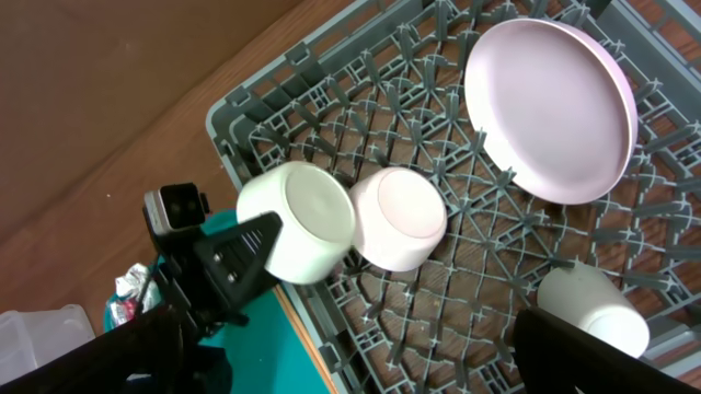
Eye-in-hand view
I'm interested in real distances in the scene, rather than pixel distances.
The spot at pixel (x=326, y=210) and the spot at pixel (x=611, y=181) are 246 millimeters apart.
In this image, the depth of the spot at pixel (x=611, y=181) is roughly 298 millimeters.
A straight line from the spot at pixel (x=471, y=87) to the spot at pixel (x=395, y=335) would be 313 millimeters long.
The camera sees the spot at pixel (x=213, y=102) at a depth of 592 millimeters.
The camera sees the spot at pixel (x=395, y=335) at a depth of 451 millimeters.
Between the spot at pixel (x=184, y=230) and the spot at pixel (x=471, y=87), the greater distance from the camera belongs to the spot at pixel (x=471, y=87).
